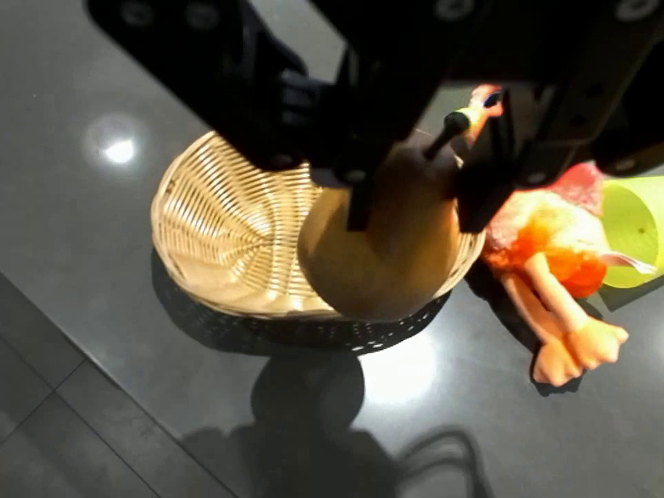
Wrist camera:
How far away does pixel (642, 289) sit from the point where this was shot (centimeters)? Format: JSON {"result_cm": 42.1}
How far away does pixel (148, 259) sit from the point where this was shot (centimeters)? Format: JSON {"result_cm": 40.7}
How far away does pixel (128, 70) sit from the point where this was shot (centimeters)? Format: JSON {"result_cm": 49.1}
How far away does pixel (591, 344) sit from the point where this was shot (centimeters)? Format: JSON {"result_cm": 34.1}
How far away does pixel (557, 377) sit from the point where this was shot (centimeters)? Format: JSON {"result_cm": 35.8}
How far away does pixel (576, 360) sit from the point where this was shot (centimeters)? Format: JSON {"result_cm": 34.9}
